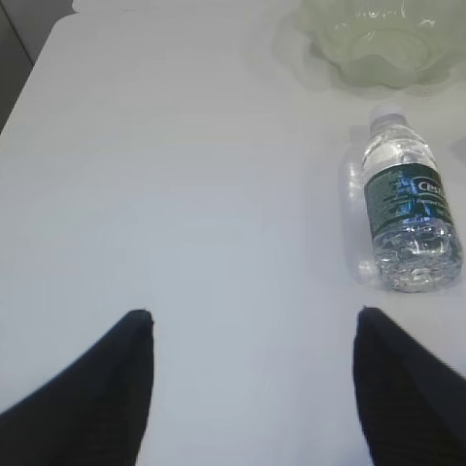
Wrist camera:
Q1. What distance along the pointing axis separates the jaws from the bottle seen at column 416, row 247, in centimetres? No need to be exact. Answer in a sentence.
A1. Along the gripper's pointing direction, the bottle seen at column 416, row 247 lies ahead of the fingertips by 20 cm.

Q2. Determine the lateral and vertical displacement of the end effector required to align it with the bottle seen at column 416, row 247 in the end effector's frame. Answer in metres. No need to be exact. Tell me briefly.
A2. You'd move 0.11 m to the right and 0.06 m down.

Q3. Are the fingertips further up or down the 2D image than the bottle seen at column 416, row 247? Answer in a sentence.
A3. In the 2D image, the fingertips appear further down.

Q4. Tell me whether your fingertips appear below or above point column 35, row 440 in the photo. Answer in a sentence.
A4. The fingertips appear above point column 35, row 440 in the photo.

